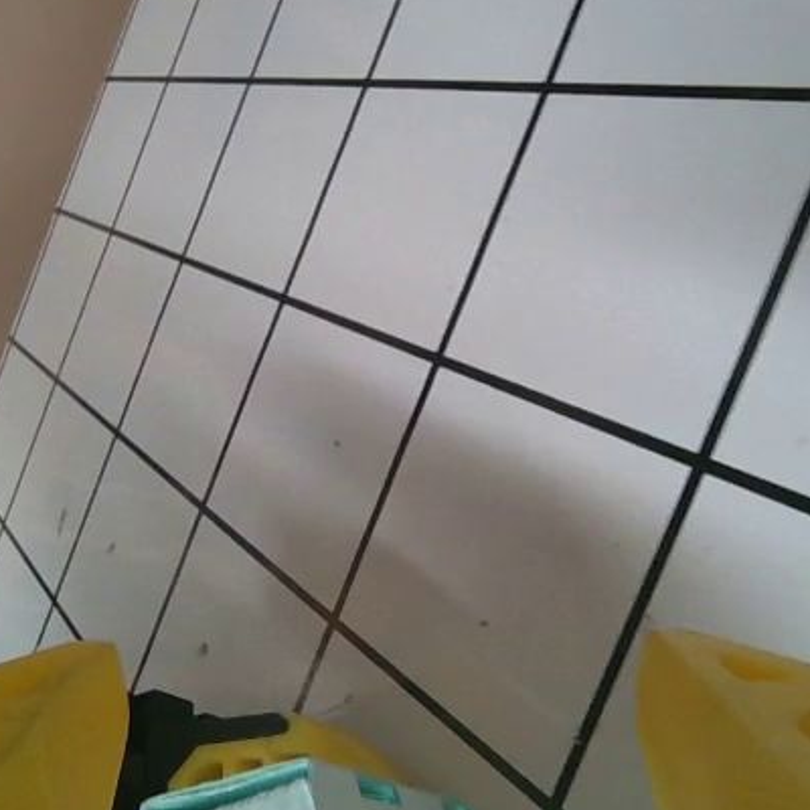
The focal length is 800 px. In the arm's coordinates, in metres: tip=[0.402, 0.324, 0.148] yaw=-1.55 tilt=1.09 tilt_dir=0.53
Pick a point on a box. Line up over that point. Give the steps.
Box: pixel (304, 808)
Where the gripper would land: (779, 702)
Offset right in the image ≈ -0.066 m
Offset up in the image ≈ -0.019 m
Image right, in the arm's axes = (cos(yaw), sin(yaw)) = (cos(-1.55), sin(-1.55)) = (0.021, -1.000)
Image up, in the arm's axes = (-sin(yaw), cos(yaw)) = (1.000, 0.021)
Move = offset right × image right + offset up × image up = -0.066 × (0.021, -1.000) + (-0.019) × (1.000, 0.021) = (-0.020, 0.066) m
New position = tip + move = (0.402, 0.324) + (-0.020, 0.066) = (0.382, 0.390) m
Distance to move = √((-0.020)² + 0.066²) = 0.069 m
Lined up already (within 0.02 m)? 0.069 ≥ 0.02, so no
